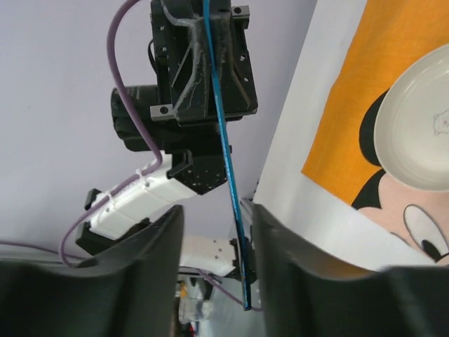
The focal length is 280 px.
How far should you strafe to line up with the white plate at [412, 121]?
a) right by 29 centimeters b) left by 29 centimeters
a) right by 29 centimeters
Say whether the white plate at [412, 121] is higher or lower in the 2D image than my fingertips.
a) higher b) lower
a) higher
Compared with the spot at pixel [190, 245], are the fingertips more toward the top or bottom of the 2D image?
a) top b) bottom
a) top
